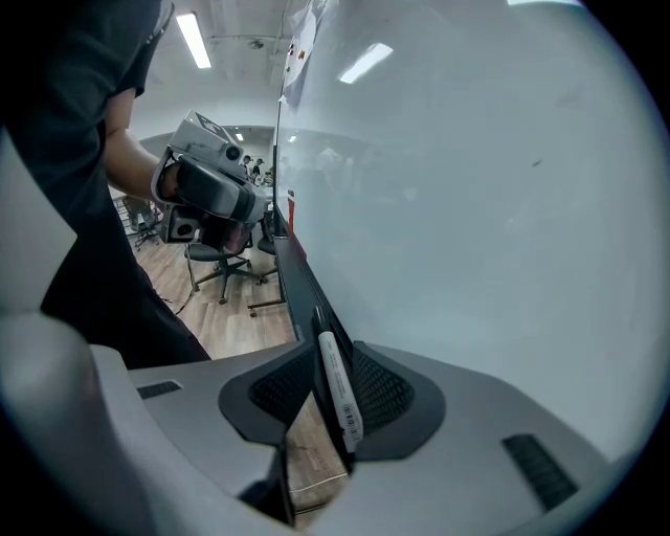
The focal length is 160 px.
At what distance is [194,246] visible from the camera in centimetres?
103.3

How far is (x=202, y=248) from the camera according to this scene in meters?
1.05

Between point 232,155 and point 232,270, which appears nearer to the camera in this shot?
point 232,155

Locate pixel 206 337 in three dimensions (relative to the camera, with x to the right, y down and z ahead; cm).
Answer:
(-94.4, 52.4, 91.9)

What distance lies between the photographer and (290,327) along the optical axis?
1.12 meters

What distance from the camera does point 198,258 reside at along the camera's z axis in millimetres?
1012

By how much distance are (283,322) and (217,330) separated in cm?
51.6

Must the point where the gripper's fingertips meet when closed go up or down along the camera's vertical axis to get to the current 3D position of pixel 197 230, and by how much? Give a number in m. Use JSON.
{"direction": "up", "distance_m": 0.097}

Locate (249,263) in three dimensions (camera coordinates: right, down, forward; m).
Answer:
(-0.981, -0.033, 1.687)

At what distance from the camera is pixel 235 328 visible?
1.03 m

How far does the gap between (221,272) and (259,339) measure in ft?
2.71

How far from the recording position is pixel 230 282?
4.737 feet

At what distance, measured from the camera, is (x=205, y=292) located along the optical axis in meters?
1.26

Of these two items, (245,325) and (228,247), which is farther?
(245,325)

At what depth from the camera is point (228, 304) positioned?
1.21m

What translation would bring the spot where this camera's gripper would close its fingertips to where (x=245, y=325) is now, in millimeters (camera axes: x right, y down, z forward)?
(-678, 395, 969)

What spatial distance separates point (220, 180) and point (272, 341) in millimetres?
1134

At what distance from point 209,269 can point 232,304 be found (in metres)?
0.72

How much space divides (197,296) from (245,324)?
2.091 ft

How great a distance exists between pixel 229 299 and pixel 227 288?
0.17 m

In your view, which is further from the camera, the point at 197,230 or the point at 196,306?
the point at 196,306

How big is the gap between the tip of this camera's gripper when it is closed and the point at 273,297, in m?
1.38

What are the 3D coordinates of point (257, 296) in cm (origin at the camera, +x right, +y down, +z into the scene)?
(-71.1, 27.7, 134.0)

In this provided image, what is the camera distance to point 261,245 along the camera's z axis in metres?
1.40
